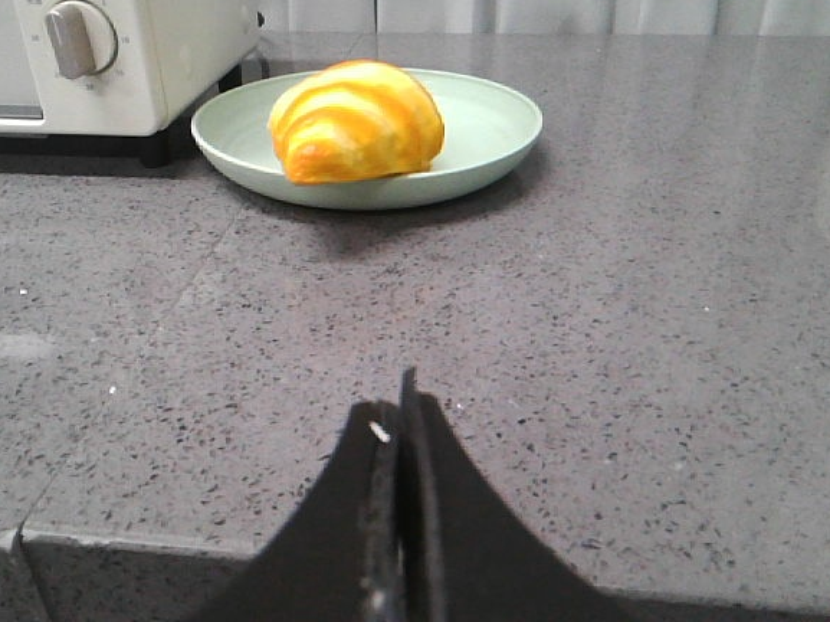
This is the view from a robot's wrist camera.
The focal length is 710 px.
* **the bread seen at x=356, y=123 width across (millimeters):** 79
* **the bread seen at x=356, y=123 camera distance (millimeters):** 297
